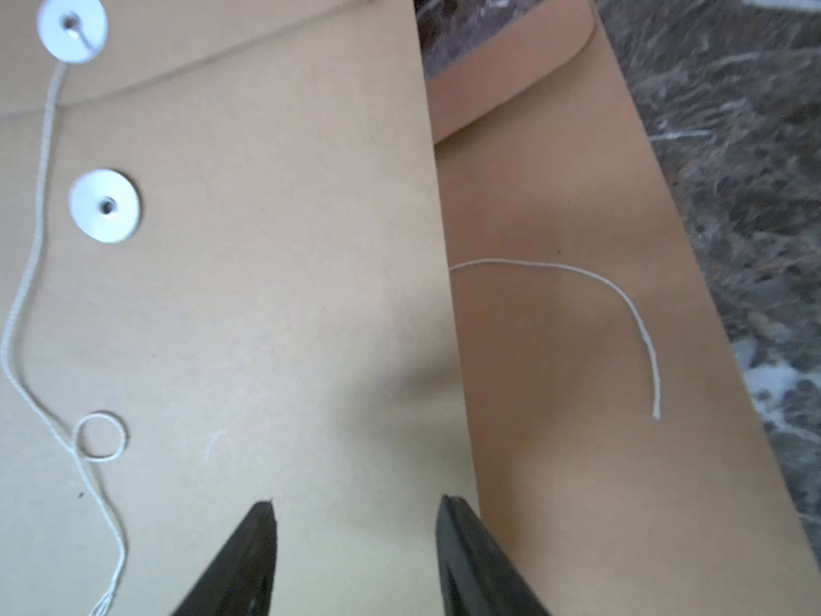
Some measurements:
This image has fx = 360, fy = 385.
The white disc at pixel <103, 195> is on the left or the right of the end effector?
Left.
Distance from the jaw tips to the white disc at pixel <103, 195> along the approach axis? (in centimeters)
That'd be 7.4 cm.
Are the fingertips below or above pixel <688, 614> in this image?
The fingertips appear above pixel <688, 614> in the image.
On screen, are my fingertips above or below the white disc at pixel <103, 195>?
The fingertips appear below the white disc at pixel <103, 195> in the shot.
